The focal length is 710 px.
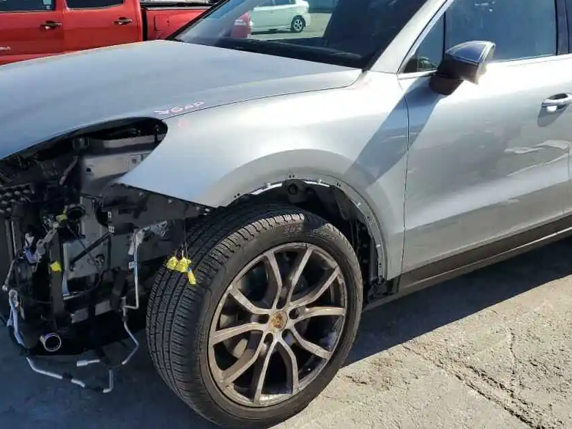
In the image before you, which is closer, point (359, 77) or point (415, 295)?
point (359, 77)

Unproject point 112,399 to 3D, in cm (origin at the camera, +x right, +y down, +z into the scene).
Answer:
(-73, 78, 306)

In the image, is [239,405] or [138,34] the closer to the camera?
[239,405]

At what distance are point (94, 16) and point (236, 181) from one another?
7.76m

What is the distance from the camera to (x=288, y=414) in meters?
2.88

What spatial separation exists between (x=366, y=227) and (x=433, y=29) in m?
0.94

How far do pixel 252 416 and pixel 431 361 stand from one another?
1023mm

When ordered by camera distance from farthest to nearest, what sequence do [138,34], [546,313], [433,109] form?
[138,34] → [546,313] → [433,109]

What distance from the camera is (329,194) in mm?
2869

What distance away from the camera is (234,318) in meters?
2.73

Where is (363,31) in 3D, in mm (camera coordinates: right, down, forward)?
(352, -833, 3199)

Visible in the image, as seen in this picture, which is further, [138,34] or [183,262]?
[138,34]

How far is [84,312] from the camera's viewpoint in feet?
8.81

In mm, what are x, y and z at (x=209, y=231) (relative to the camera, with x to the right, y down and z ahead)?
(-273, 62, 2551)

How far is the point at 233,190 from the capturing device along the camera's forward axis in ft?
8.09

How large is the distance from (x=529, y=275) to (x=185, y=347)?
2.64m

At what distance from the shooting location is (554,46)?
3.58 meters

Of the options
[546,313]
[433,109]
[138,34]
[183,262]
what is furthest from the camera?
[138,34]

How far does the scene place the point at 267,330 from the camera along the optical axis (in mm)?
2744

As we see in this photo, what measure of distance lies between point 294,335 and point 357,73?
1.10 meters

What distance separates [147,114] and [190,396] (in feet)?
3.36

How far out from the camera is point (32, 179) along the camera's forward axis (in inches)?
104

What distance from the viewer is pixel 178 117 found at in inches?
96.9
